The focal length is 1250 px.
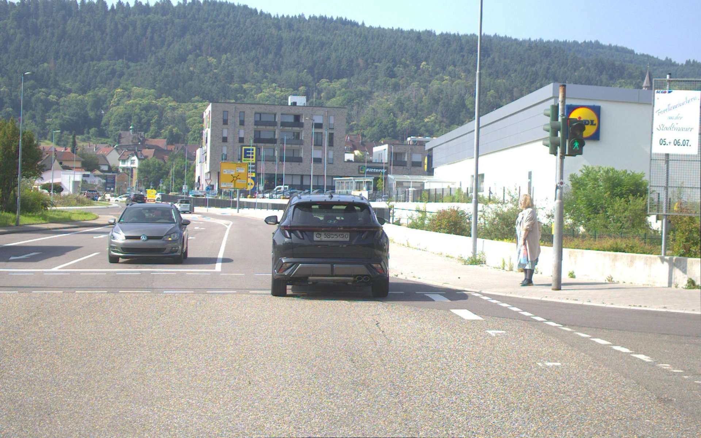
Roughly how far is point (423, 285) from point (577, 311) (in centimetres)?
514

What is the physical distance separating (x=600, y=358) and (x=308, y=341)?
3.16 meters

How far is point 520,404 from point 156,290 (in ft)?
39.1

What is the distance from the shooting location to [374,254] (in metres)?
18.7

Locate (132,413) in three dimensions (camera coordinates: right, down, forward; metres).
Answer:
(-1.55, 1.42, 8.98)

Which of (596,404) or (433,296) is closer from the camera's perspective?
(596,404)

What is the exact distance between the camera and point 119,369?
11379 millimetres

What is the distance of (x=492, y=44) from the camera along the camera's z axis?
1163 inches

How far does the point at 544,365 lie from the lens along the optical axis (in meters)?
12.0

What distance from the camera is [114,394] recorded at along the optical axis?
9.83 m

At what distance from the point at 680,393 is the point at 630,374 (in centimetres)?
106

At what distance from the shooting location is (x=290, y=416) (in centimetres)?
888

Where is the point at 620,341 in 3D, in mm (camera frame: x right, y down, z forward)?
(3049, 1417, 14009)

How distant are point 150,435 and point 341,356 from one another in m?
4.54

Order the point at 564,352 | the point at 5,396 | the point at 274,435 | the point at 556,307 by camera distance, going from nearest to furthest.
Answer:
the point at 274,435 < the point at 5,396 < the point at 564,352 < the point at 556,307

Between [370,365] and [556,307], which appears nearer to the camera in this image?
[370,365]

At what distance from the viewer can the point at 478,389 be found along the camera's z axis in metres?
10.4

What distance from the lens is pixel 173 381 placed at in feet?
34.7

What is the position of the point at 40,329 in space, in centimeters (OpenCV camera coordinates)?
(-358, 133, 1456)

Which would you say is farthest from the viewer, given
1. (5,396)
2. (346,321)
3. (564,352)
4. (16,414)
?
(346,321)

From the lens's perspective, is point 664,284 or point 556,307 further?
point 664,284

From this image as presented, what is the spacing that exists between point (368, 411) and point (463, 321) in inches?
282

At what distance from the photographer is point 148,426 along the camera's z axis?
8.53m
